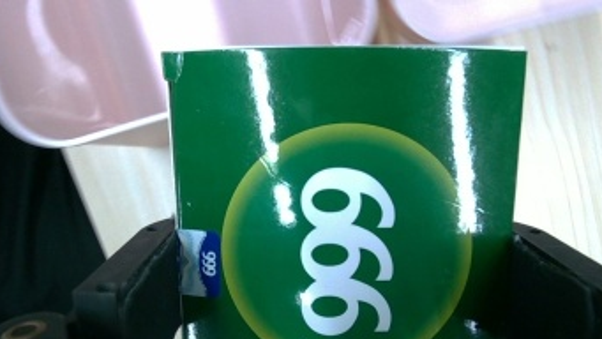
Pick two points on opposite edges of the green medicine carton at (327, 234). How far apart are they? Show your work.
True size ≈ 6.4 cm
Endpoints: (216, 236), (511, 232)
Size in the image = √((511 - 216)² + (236 - 232)²) = 295 px
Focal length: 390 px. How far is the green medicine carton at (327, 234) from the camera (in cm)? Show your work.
Depth = focal length × true size / size in the image = 390 × 6.4 / 295 = 8.5 cm
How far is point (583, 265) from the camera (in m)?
0.072
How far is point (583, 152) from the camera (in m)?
0.303
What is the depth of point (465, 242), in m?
0.083
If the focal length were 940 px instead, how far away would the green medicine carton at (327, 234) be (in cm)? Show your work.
Depth = focal length × true size / size in the image = 940 × 6.4 / 295 = 20.4 cm
